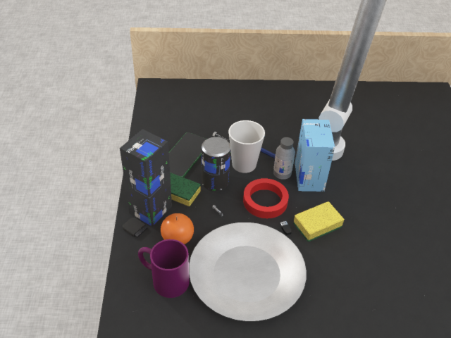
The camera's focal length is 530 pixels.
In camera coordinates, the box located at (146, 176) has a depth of 1072 millimetres.
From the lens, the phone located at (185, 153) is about 1346 millimetres away.
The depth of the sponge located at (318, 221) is 1174 millimetres.
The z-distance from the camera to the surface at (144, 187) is 1104 millimetres.
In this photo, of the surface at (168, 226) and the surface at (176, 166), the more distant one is the surface at (176, 166).
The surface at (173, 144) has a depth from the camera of 1383 millimetres.
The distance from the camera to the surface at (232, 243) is 1153 millimetres.
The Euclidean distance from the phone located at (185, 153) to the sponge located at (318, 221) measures 384 millimetres.
